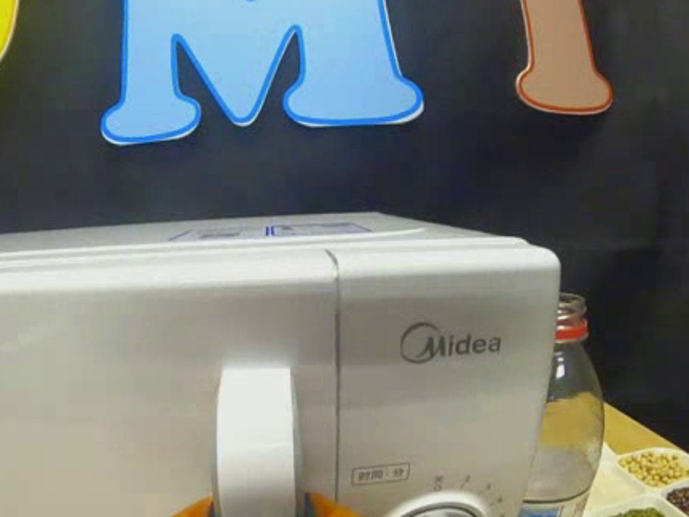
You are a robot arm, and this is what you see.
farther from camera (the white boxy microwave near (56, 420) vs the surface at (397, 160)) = The surface at (397, 160).
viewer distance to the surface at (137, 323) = 121 mm.
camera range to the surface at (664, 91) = 555 mm.
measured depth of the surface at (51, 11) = 463 mm.
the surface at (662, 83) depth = 554 mm.
